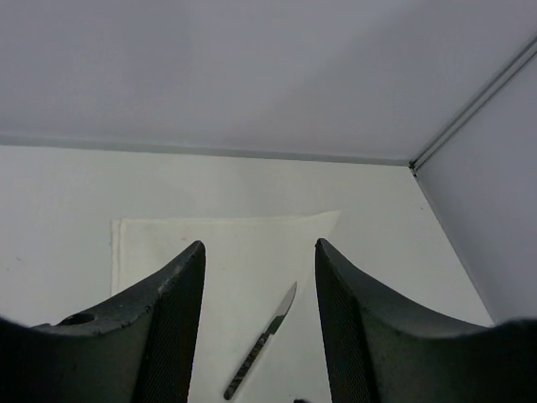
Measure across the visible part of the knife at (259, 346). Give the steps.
Real size ≈ 21.9 cm
Endpoints: (226, 399), (295, 290)
Size in the image = √((295 - 226)² + (399 - 290)²) = 129 px
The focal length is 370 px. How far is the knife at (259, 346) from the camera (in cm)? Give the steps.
Depth = focal length × real size / size in the image = 370 × 21.9 / 129 = 62.8 cm
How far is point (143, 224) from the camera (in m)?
0.663
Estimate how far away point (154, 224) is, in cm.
67.0
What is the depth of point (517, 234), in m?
0.827
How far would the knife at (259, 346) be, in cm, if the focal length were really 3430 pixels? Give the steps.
Depth = focal length × real size / size in the image = 3430 × 21.9 / 129 = 582.3 cm
